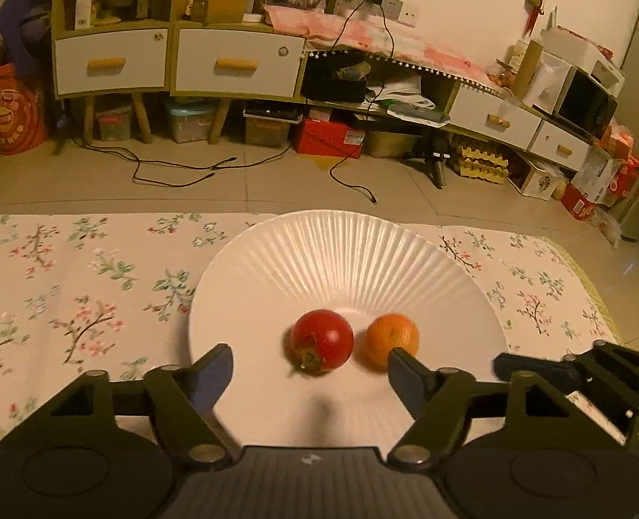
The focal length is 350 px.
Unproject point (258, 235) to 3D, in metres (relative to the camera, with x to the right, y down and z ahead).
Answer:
(-0.043, -0.018, 0.245)

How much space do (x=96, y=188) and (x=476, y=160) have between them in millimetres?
1377

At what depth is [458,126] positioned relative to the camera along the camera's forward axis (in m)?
1.151

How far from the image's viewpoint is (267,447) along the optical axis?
61 millimetres

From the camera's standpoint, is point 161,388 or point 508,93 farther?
point 508,93

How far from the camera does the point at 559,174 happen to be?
1.389 metres

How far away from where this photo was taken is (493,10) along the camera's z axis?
1.056m

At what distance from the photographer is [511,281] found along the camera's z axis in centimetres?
33.7

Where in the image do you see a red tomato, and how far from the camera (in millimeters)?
(321, 340), 199 millimeters

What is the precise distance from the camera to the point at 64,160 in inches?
34.12

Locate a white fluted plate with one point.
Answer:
(343, 253)

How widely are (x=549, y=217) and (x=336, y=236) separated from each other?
1521 millimetres

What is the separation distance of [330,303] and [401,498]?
20.9cm

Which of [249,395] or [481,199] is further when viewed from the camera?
[481,199]

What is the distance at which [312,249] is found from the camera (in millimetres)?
264

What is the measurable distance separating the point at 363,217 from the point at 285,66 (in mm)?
839

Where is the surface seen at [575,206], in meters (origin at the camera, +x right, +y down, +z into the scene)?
(1.358, -0.293, 1.456)

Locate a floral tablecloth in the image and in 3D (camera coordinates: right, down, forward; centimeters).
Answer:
(65, 289), at (-19.2, 2.1, 21.1)

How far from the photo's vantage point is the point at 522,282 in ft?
1.124

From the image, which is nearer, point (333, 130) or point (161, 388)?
point (161, 388)
